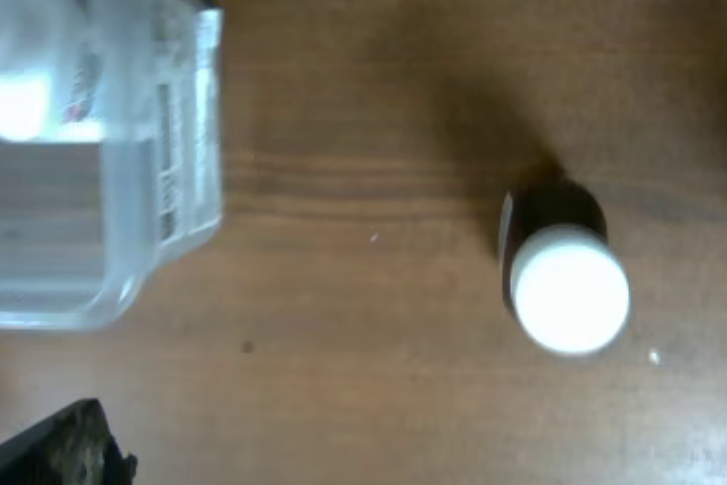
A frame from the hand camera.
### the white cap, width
2.9 cm

